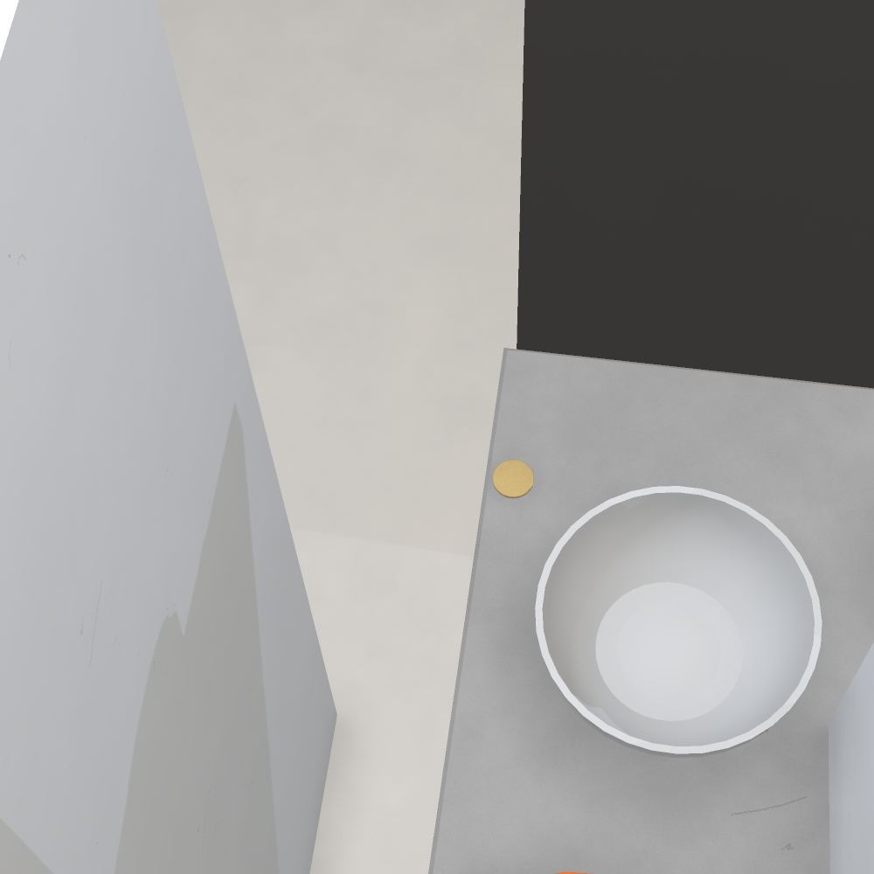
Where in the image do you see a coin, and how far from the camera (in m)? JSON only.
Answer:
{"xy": [513, 479], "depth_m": 0.815}

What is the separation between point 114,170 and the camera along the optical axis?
64.2cm

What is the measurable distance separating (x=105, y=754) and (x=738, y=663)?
270 millimetres

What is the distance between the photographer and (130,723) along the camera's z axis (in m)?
0.76

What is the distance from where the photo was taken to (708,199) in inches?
39.15

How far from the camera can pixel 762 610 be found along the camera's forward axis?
0.77m

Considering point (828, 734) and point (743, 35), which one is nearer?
point (828, 734)

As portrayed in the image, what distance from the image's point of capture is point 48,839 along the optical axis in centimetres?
65.5

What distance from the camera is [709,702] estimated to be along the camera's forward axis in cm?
76.3

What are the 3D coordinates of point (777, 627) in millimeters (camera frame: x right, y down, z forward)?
(145, 81, 762)

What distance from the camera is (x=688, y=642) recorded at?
776 millimetres

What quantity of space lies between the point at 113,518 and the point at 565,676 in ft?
0.65

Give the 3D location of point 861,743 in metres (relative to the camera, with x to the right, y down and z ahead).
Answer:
(0.162, 0.117, 0.683)

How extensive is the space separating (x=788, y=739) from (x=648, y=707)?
0.199 feet

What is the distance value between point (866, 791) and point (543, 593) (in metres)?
0.15

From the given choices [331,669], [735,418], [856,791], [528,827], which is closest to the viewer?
[856,791]

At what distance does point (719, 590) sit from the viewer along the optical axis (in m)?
0.78

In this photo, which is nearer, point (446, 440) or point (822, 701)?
point (822, 701)
